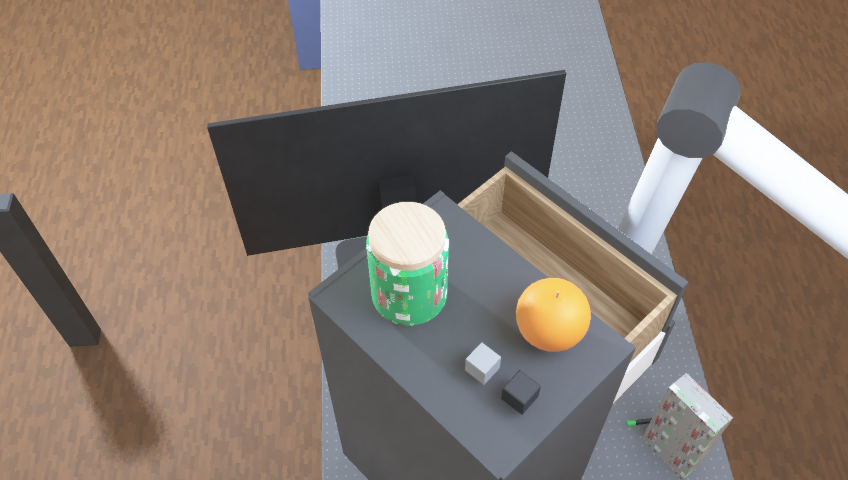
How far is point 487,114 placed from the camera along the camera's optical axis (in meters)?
1.28

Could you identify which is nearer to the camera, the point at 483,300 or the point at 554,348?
the point at 554,348

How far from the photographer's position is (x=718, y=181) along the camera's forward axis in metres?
2.72

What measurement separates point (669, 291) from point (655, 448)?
449mm

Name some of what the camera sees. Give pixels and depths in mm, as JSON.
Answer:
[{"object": "box", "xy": [685, 426], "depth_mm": 1257}, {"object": "jar", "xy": [408, 263], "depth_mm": 863}]

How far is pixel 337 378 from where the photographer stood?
1.11 m

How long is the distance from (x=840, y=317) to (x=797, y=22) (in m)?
1.24

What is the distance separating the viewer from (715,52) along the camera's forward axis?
3053mm

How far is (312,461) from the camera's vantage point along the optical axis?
2.21 metres

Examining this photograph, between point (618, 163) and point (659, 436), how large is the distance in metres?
0.60

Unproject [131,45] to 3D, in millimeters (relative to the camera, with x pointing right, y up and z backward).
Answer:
(-1048, 697, -3094)

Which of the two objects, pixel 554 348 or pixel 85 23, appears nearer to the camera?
pixel 554 348

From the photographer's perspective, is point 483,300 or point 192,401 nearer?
point 483,300

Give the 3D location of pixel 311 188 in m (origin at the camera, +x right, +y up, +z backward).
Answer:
(-0.174, 0.080, -1.334)

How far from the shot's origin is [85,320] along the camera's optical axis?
2.31 m

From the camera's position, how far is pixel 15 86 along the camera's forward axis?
2.98 meters

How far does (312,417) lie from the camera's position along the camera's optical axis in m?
2.27

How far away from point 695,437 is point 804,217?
1.253 ft
